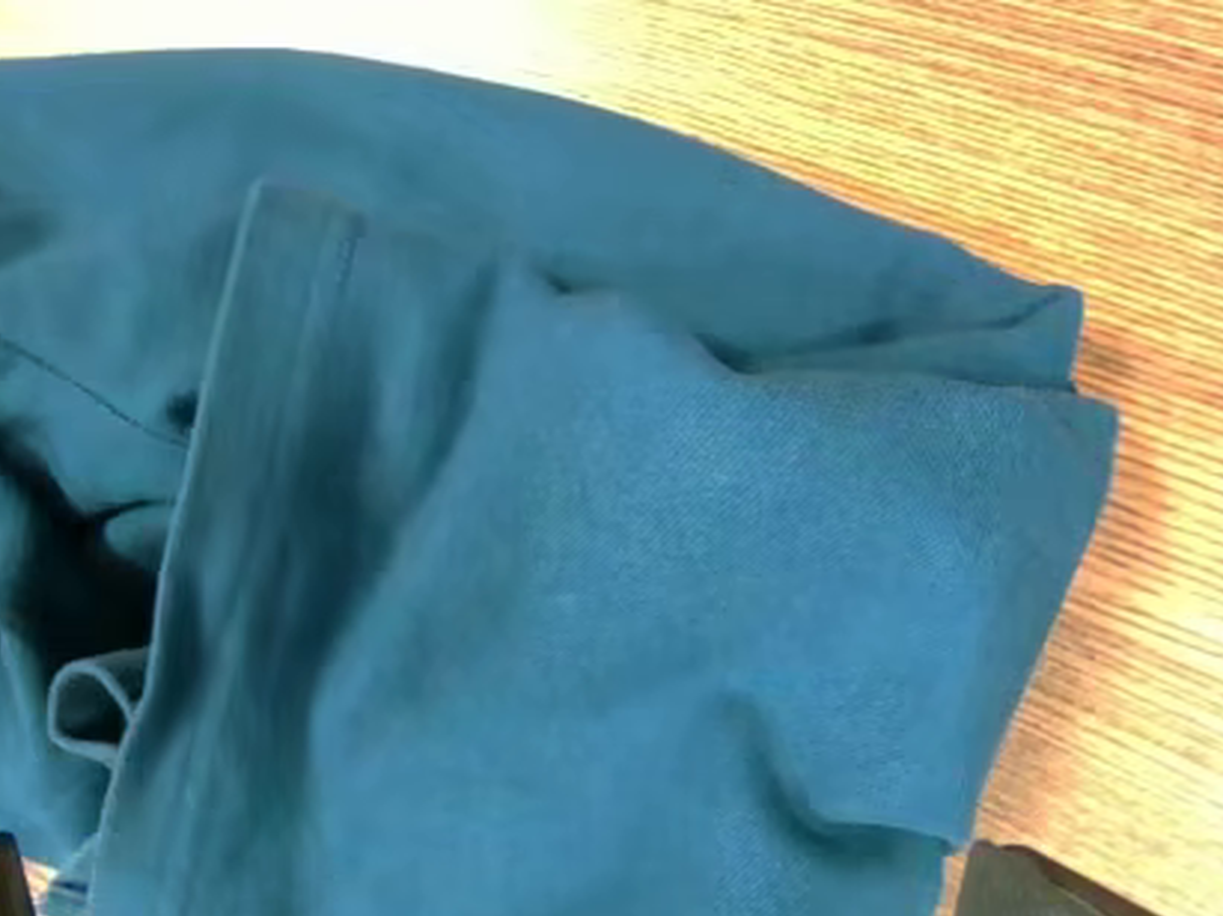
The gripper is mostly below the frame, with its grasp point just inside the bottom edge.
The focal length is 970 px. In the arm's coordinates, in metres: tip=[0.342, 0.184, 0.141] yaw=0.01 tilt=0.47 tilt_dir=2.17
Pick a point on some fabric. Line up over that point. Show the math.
Fabric: at (361, 504)
Where the gripper would land: (665, 675)
Gap right in the image ≈ -0.068 m
Gap up in the image ≈ 0.037 m
Image right, in the arm's axes = (cos(yaw), sin(yaw)) = (cos(0.01), sin(0.01)) = (1.000, 0.010)
Image up, in the arm's axes = (-sin(yaw), cos(yaw)) = (-0.010, 1.000)
Move = gap right * image right + gap up * image up = -0.068 * (1.000, 0.010) + 0.037 * (-0.010, 1.000) = (-0.068, 0.036) m
Target = tip + move = (0.342, 0.184) + (-0.068, 0.036) = (0.274, 0.220) m
Length of the move = sqrt((-0.068)^2 + 0.036^2) = 0.077 m
Already lined up (within 0.02 m)? 0.077 >= 0.02, so no
